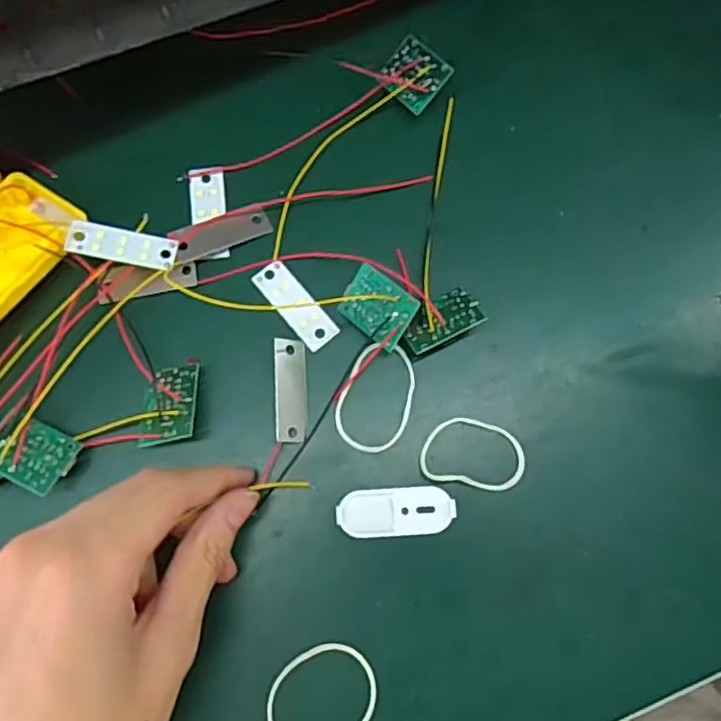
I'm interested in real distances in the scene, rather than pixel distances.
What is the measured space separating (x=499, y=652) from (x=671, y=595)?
0.261 feet

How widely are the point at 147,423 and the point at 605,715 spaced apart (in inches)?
8.80

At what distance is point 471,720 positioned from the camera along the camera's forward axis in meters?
0.271

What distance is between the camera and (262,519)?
0.923ft

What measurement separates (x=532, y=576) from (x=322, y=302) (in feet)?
0.496

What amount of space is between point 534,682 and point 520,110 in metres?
0.267

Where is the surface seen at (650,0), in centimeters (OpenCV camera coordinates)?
(15.5, -19.2, 35.0)

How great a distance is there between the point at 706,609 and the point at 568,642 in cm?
6.4

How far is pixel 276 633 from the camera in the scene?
272mm

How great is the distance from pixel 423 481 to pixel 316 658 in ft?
0.279

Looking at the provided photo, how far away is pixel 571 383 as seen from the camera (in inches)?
11.78

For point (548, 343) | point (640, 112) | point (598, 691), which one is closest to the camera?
point (598, 691)

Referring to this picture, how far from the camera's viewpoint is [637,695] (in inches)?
10.55

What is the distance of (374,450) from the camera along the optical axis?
0.287 meters

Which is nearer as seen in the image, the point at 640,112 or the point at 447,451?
the point at 447,451

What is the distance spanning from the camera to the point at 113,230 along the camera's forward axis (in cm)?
29.1

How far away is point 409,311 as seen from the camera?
0.931ft

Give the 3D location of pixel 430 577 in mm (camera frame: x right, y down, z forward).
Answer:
(30, 92, 278)

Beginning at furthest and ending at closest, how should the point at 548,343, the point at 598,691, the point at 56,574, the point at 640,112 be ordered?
the point at 640,112 → the point at 548,343 → the point at 598,691 → the point at 56,574

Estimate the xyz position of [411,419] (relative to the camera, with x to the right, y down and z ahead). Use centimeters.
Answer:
(2.3, 2.6, 29.1)

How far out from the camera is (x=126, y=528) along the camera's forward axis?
0.712ft

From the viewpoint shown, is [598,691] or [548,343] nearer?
[598,691]

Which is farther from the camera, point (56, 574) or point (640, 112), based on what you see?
point (640, 112)
